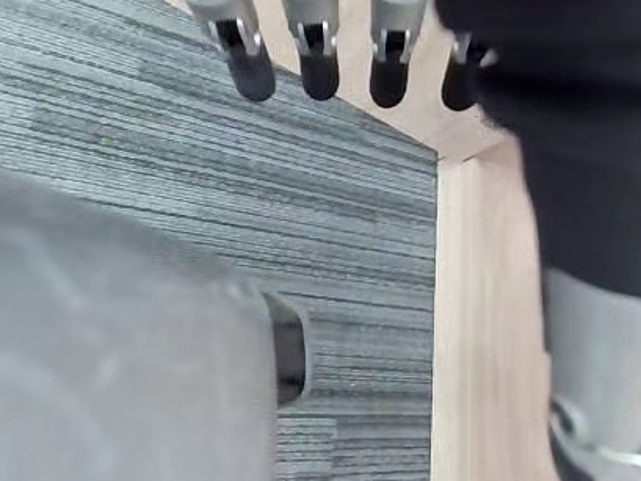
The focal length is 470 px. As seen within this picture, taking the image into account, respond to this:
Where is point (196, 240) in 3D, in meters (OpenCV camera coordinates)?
(-0.117, -0.002, 0.466)

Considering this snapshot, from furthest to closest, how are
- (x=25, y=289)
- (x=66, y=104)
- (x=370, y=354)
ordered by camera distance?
(x=370, y=354) > (x=66, y=104) > (x=25, y=289)

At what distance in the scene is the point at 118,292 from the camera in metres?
0.080

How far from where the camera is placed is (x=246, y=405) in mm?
91

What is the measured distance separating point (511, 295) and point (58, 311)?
0.526 m

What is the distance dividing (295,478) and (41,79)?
0.431 metres

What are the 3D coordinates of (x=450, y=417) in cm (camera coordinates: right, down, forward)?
(14.0, 18.8, 51.0)

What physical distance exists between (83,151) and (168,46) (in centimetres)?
13.8

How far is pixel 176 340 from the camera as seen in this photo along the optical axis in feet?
0.273

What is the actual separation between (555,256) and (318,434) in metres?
0.469

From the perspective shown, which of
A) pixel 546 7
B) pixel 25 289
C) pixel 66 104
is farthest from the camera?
pixel 66 104

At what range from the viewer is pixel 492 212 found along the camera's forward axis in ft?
1.760

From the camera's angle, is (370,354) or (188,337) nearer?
(188,337)

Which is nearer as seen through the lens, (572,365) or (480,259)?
(572,365)

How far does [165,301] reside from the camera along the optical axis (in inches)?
3.36

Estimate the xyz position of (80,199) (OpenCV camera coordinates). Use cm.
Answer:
(-20.8, -3.7, 43.5)

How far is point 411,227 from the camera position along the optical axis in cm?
56.1

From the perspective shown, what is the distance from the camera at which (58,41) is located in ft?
1.471

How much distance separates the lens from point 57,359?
0.227 ft

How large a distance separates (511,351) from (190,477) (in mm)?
506

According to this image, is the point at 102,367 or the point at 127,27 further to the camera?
the point at 127,27

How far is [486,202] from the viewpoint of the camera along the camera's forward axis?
1.758ft

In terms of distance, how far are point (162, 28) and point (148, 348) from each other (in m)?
0.489
